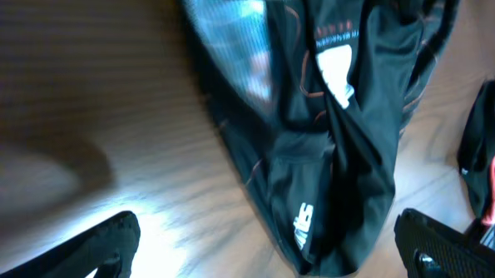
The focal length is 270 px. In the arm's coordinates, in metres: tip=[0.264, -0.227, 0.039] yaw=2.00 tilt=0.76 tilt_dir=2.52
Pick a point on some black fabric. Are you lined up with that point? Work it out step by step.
Black fabric: pixel (311, 135)
Going straight down, the gripper lands at: (201, 187)
Error right in the picture ≈ 0.066 m
Error up in the picture ≈ 0.022 m
Picture right, in the arm's axes = (cos(yaw), sin(yaw)) = (cos(2.00), sin(2.00)) = (-0.416, 0.909)
Picture up, in the arm's axes = (-sin(yaw), cos(yaw)) = (-0.909, -0.416)
Move = error right · picture right + error up · picture up = 0.066 · (-0.416, 0.909) + 0.022 · (-0.909, -0.416) = (-0.047, 0.051) m
Goal = tip + move = (0.264, -0.227) + (-0.047, 0.051) = (0.217, -0.176) m
Length of the move = √((-0.047)² + 0.051²) = 0.069 m
Lined up (within 0.02 m)? 0.069 ≥ 0.02, so no
